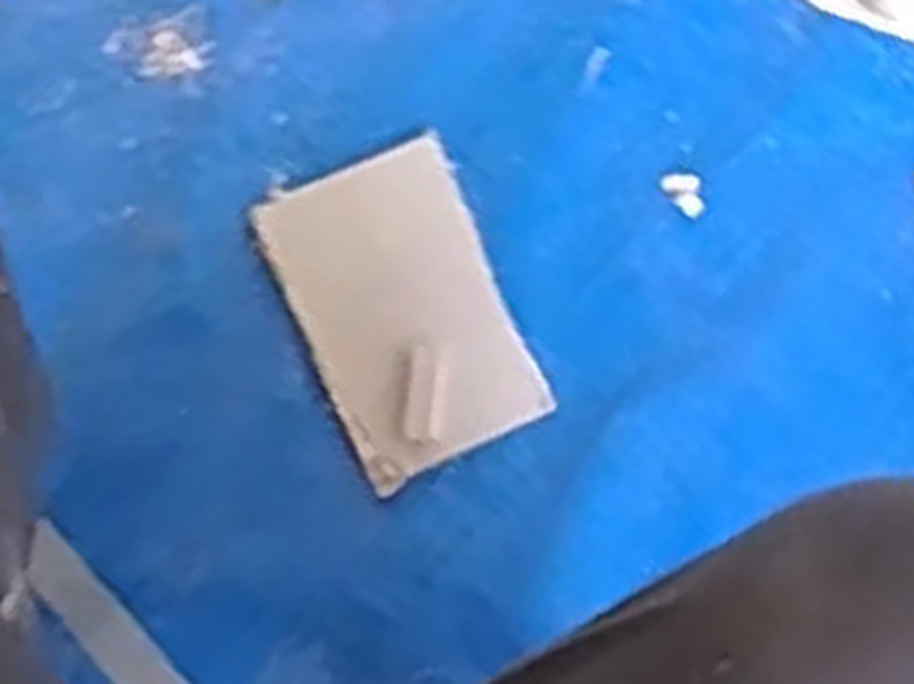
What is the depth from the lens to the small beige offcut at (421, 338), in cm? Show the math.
Opposite edges: (338, 168), (469, 453)
Actual size parallel to the image plane ≈ 15.9 cm
Apparent size = √((469 − 338)² + (453 − 168)²) = 314 px
Focal length ≈ 1770 px
Distance from the camera = focal length × actual size ÷ apparent size = 1770 × 15.9 ÷ 314 = 89.6 cm
